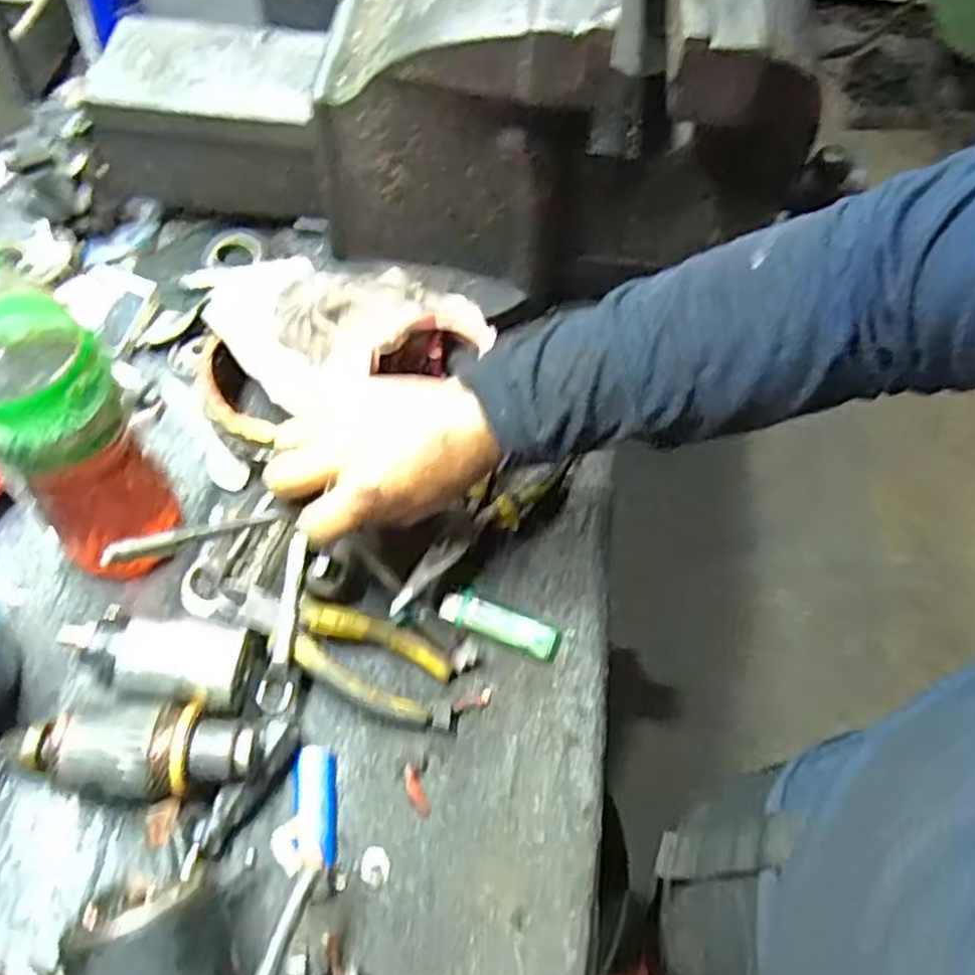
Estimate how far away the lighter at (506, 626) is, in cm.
55.0
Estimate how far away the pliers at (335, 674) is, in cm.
52.5
